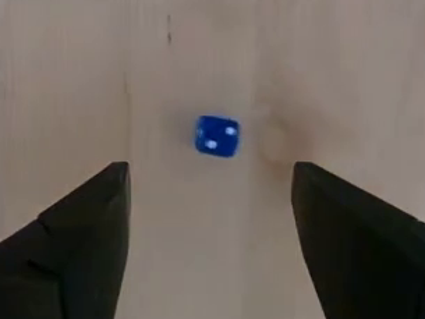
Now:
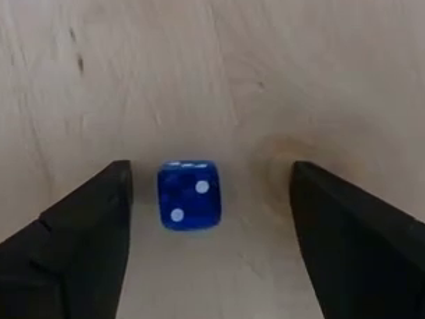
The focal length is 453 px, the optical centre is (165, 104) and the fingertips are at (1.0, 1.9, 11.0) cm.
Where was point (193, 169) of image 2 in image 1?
[224, 120]
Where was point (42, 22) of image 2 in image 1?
[153, 6]
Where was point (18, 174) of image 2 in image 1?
[110, 98]
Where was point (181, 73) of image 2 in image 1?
[229, 63]
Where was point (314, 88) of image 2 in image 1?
[302, 93]
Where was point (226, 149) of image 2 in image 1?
[243, 117]
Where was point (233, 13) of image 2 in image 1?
[269, 33]
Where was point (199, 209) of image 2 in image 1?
[226, 144]
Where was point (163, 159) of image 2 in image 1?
[203, 112]
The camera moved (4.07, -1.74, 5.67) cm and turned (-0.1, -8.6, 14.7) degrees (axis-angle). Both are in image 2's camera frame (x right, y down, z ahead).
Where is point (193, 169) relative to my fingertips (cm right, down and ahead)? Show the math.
Match in image 1: (224, 120)
Lens distortion: small
With the camera's turn undone = (224, 120) rotated by (0.1, 8.6, -14.7) degrees = (296, 95)
Parallax in x = 296 - 193 = 103 px
Pixels from centre = 296 - 165 = 131 px
Depth = (focal length * move right - pixels from centre * move ahead) / parallax = (453 * 4.07 - 131 * 5.67) / 103 = (1843.71 - 742.77) / 103 = 1100.94 / 103 = 10.7 cm
Right of the camera = (x - centre x) * depth / focal length = (193 - 165) * 10.7 / 453 = 0.7 cm
Down from the camera = (y - centre y) * depth / focal length = (169 - 104) * 10.7 / 453 = 1.5 cm
Offset = (right, down, depth) - fingertips = (0.7, 1.5, 10.7) - (1.0, 1.9, 11.0) = (-0.3, -0.4, -0.3) cm
Between the fingers? yes
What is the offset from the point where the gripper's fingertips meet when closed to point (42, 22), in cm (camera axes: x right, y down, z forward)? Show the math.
Match in image 1: (153, 6)
Lens distortion: small
With the camera's turn undone = (153, 6) rotated by (0.1, 8.6, -14.7) degrees = (196, 2)
Parallax in x = 196 - 42 = 154 px
Pixels from centre = 196 - 165 = 31 px
Depth = (focal length * move right - pixels from centre * move ahead) / parallax = (453 * 4.07 - 31 * 5.67) / 154 = (1843.71 - 175.77) / 154 = 1667.94 / 154 = 10.8 cm
Right of the camera = (x - centre x) * depth / focal length = (42 - 165) * 10.8 / 453 = -2.9 cm
Down from the camera = (y - centre y) * depth / focal length = (22 - 104) * 10.8 / 453 = -2.0 cm
Offset = (right, down, depth) - fingertips = (-2.9, -2.0, 10.8) - (1.0, 1.9, 11.0) = (-3.9, -3.9, -0.2) cm
Between the fingers? no
